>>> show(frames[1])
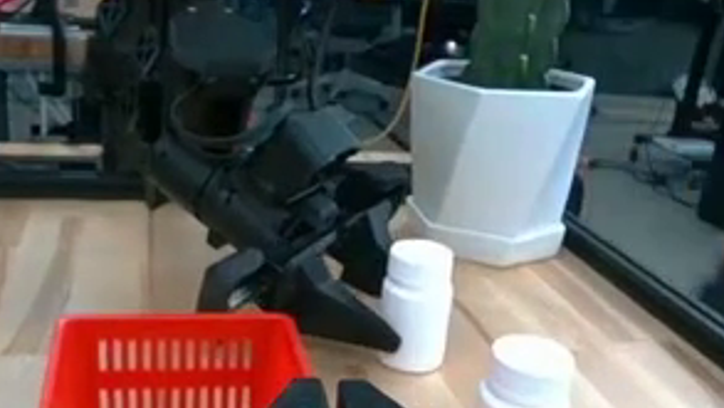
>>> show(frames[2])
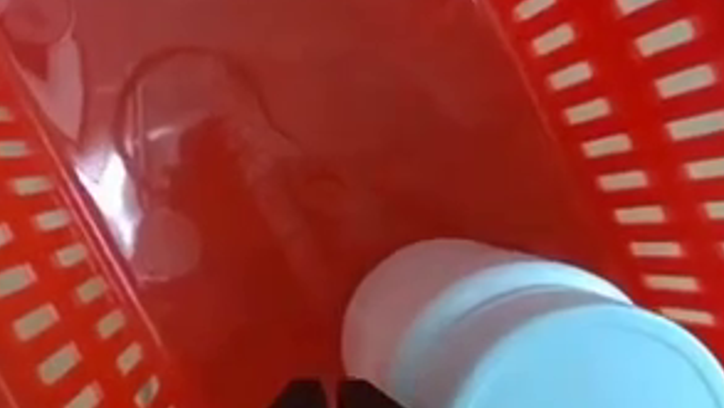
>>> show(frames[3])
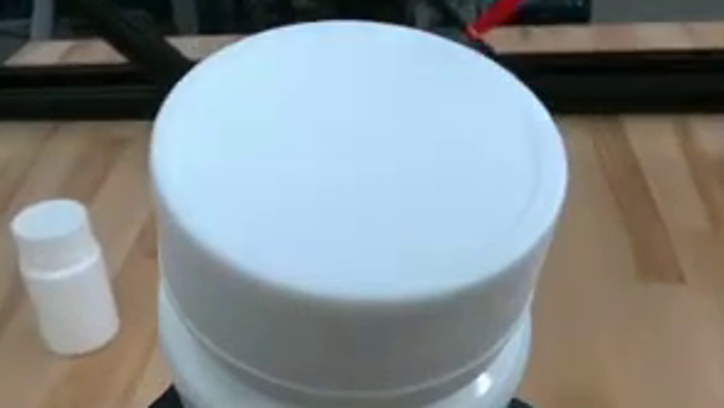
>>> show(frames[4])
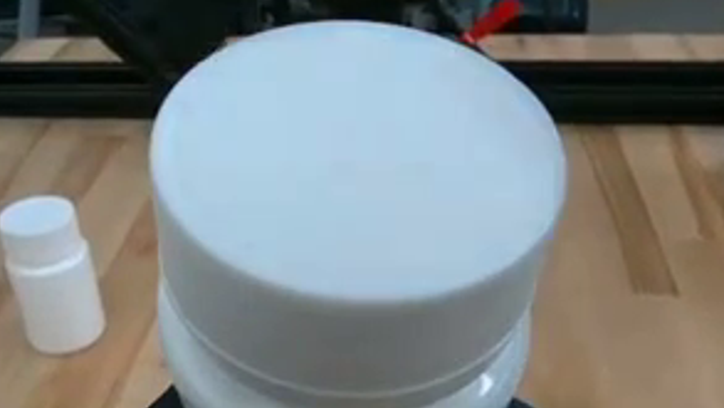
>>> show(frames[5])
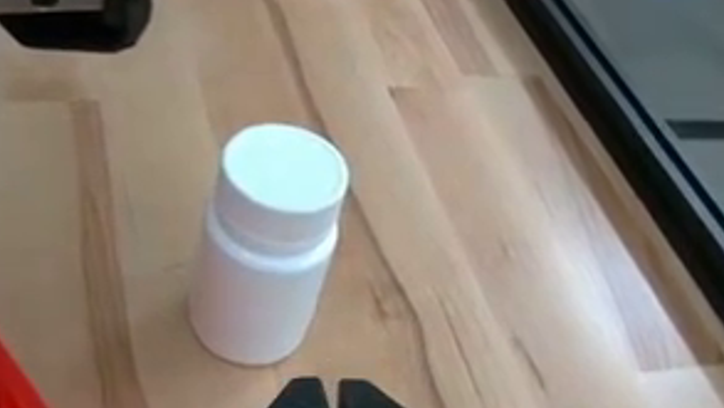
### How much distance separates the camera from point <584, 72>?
412 mm

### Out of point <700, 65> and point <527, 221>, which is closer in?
point <527, 221>

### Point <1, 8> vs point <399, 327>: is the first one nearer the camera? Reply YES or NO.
YES

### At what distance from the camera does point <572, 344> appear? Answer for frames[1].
531 mm

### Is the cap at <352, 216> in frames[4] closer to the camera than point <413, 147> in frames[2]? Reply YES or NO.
YES

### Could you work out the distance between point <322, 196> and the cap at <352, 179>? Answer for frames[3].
3 mm

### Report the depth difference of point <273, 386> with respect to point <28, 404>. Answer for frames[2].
55 mm

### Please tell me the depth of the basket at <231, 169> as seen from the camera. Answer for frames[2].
154 mm

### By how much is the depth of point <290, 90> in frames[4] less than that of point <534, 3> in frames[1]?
546 mm

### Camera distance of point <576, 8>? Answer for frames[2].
140 mm

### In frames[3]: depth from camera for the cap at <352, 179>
65 mm

